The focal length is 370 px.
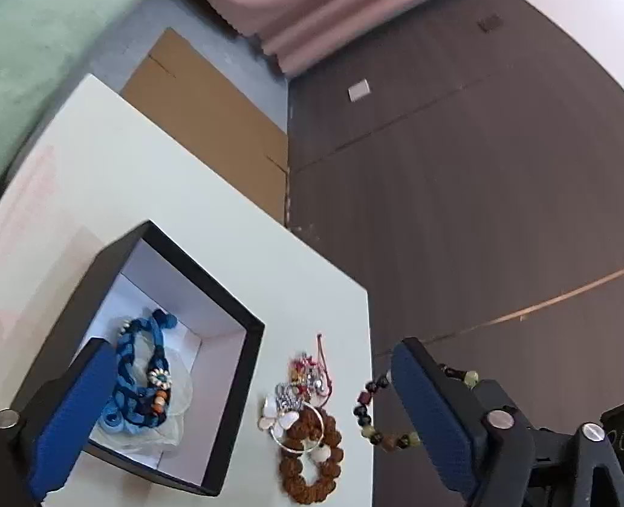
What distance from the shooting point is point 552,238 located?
0.70 meters

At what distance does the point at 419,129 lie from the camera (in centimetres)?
107.8

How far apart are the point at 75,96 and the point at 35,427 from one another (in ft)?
0.80

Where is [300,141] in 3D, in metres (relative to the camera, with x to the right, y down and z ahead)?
(-0.037, -0.442, 1.425)

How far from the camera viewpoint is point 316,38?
1446 millimetres

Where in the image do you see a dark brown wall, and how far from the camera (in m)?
(519, 209), 0.777 m

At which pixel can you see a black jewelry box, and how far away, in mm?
[229, 396], 202 mm

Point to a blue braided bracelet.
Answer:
(138, 380)

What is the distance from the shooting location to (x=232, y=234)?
320mm

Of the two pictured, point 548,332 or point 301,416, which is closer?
point 301,416

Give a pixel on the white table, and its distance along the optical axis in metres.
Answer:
[141, 191], 0.245 metres

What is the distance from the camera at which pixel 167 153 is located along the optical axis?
11.05 inches

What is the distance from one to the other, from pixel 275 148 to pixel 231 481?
4.192 feet

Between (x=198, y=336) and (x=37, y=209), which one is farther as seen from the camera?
(x=198, y=336)

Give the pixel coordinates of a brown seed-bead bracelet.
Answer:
[308,458]

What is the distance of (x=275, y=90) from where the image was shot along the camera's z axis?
1.57m

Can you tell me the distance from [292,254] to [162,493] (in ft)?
0.87

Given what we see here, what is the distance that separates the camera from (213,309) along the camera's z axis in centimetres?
21.8

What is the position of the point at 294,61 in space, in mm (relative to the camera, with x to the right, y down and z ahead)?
(-57, -875, 1548)

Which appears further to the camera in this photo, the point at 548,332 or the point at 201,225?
the point at 548,332

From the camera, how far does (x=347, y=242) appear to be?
1046mm

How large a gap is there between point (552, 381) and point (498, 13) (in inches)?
49.47

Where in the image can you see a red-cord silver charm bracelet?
(308, 370)
